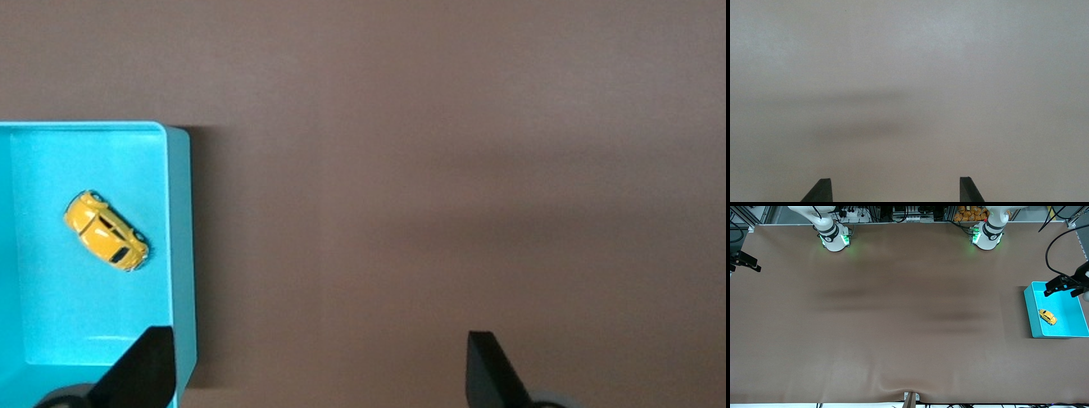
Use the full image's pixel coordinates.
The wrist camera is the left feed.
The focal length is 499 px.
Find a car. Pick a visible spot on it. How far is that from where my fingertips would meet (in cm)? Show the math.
Where the fingertips would meet: at (321, 359), depth ≈ 16.4 cm
Car: at (105, 230), depth ≈ 58.2 cm
Ahead = object depth - fingertip depth = 58.2 - 16.4 = 41.8 cm
Right of the fingertips ≈ -28.0 cm
Down from the fingertips ≈ 0.9 cm
Total distance = sqrt(ahead^2 + right^2 + down^2) = sqrt(41.8^2 + (-28.0)^2 + 0.9^2) = 50.3 cm
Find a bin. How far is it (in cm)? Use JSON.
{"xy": [182, 241], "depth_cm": 57.0}
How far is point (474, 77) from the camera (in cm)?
59.8
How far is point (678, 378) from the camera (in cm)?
63.1
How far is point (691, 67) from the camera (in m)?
0.596
